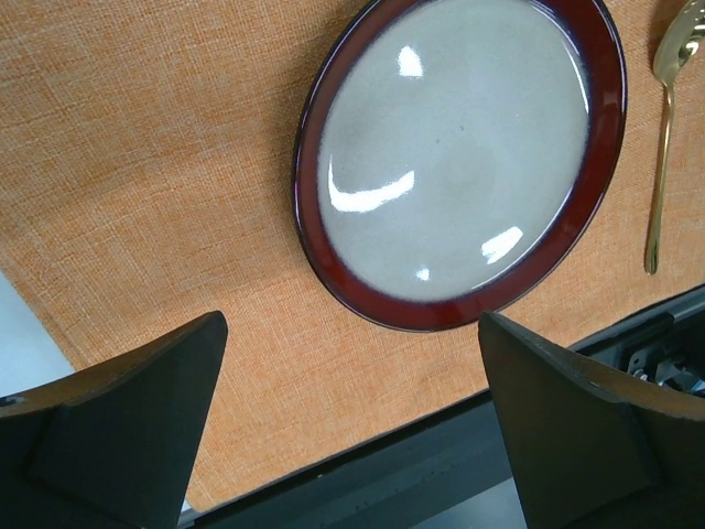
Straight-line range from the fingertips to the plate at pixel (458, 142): 13.3 cm.
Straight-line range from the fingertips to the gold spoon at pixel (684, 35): 26.7 cm.
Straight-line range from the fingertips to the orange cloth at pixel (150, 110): 12.5 cm.
